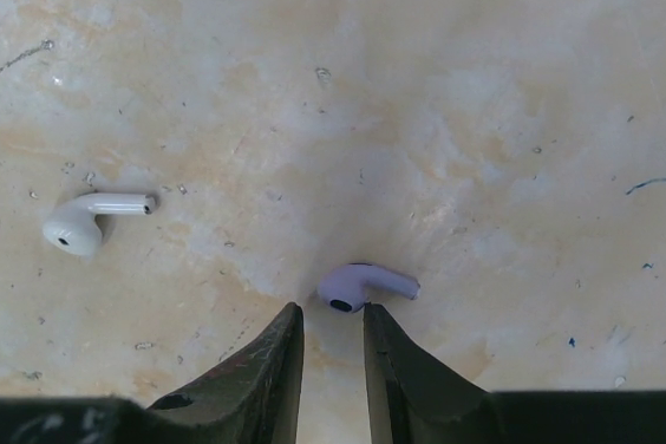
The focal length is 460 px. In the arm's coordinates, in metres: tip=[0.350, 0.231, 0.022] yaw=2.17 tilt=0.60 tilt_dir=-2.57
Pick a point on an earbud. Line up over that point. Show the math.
Earbud: at (341, 291)
Going straight down, the gripper lands at: (336, 307)
Offset right in the picture ≈ 0.002 m
Offset up in the picture ≈ 0.006 m
Picture right, in the arm's axes = (cos(yaw), sin(yaw)) = (cos(2.17), sin(2.17)) = (-0.564, 0.826)
Picture up, in the arm's axes = (-sin(yaw), cos(yaw)) = (-0.826, -0.564)
Move = offset right * picture right + offset up * picture up = 0.002 * (-0.564, 0.826) + 0.006 * (-0.826, -0.564) = (-0.006, -0.002) m
Target = tip + move = (0.350, 0.231) + (-0.006, -0.002) = (0.344, 0.229) m
Length of the move = sqrt((-0.006)^2 + (-0.002)^2) = 0.006 m
Lined up to begin with (within 0.02 m)? 0.006 < 0.02, so yes
